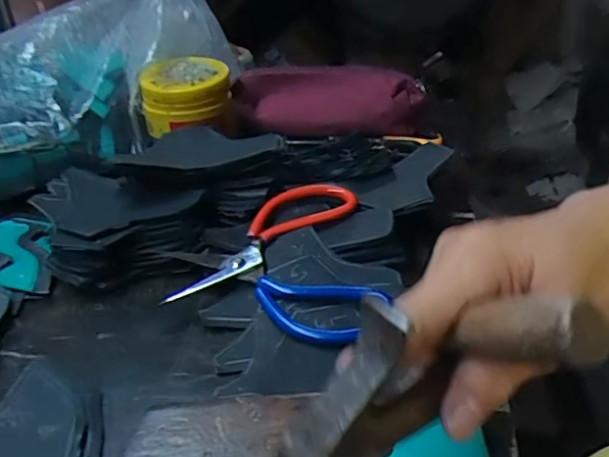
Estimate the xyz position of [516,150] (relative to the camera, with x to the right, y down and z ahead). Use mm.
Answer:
(758, -278, 2002)

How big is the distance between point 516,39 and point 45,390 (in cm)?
187.7

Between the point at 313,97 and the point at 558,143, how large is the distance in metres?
1.612

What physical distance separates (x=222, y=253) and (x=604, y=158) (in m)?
1.929

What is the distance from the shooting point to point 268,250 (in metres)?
0.431

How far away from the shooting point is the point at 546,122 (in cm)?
196.8

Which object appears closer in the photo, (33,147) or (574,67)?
(33,147)

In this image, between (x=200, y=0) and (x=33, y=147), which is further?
(x=200, y=0)

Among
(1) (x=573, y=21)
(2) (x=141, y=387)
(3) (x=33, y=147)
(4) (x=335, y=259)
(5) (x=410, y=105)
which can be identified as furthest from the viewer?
(1) (x=573, y=21)

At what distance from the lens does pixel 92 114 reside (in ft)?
1.929

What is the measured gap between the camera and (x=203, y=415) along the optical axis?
31.1 cm

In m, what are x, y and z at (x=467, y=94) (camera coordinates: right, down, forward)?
(0.537, -0.440, 1.842)

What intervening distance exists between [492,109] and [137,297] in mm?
1755

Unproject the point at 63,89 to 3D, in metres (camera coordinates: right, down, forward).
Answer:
(-0.257, -0.147, 0.595)

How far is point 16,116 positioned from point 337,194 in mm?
338

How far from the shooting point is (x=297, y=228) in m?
0.449

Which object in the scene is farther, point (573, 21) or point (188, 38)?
point (573, 21)

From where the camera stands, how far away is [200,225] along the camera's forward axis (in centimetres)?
45.6

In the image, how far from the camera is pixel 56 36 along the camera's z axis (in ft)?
2.067

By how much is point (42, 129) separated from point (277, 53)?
1924 mm

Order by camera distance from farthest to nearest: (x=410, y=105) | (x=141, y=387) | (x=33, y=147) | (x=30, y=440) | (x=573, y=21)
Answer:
(x=573, y=21) > (x=410, y=105) > (x=33, y=147) > (x=141, y=387) > (x=30, y=440)

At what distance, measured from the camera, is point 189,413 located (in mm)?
313

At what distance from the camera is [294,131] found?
26.31 inches
